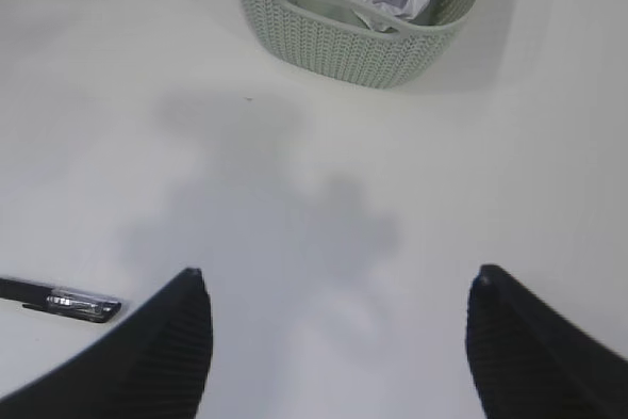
[request] How far do I shift left or right to line up with the basket at [362, 54]?
[reply] 1.9 centimeters to the right.
[request] In the eye-in-hand camera, how far vertically is the basket at [362, 54] from the gripper's approach line?
[reply] 0.5 centimeters up.
[request] Question for the scene: gripper goes 50 centimeters ahead in its facing direction — is the basket at [362, 54] still beyond it?
[reply] Nope.
